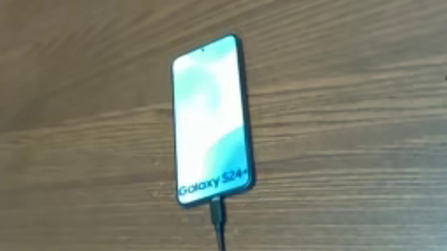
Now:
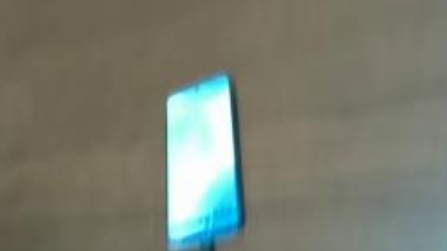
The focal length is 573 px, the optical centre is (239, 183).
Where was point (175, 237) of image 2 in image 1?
[185, 200]
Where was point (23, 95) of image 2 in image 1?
[26, 62]
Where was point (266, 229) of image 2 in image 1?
[276, 189]
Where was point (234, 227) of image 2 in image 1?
[244, 187]
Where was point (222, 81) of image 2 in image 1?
[229, 41]
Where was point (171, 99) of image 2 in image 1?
[177, 61]
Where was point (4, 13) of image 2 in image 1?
out of view
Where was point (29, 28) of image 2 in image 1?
out of view
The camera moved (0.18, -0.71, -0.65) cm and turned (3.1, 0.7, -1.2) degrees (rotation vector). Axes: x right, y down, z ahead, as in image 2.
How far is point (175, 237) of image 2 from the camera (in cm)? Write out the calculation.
Same point in image 1: (185, 200)
Lens distortion: small
With the camera's turn undone = (185, 200) rotated by (-3.1, -0.7, 1.2) degrees = (177, 230)
Parallax in y = 230 - 237 = -7 px, too small to triangulate
Depth by eye: about 51.5 cm
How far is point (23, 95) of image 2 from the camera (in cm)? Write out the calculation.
Same point in image 1: (26, 62)
Lens distortion: small
With the camera's turn undone = (26, 62) rotated by (-3.1, -0.7, 1.2) degrees = (22, 89)
Parallax in y = 89 - 95 = -6 px, too small to triangulate
Depth by eye: about 71.4 cm
